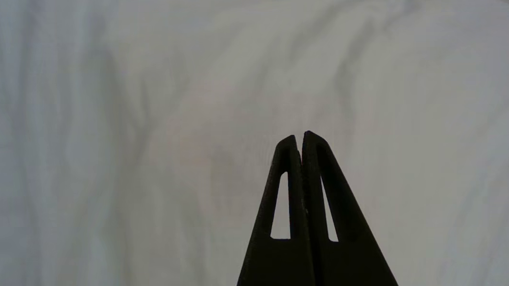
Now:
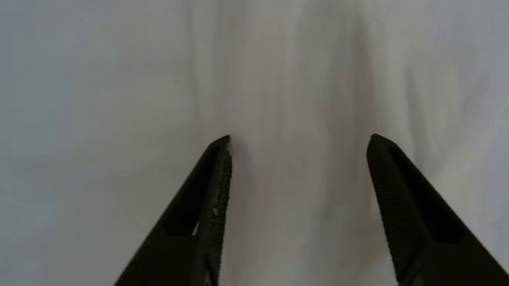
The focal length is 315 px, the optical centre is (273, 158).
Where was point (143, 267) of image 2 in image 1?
on the gripper
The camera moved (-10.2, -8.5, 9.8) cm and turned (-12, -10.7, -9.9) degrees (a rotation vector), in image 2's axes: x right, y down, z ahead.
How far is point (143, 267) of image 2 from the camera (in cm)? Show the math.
Same point in image 1: it moves with the camera, so can't triangulate
Depth ≈ 7.7 cm
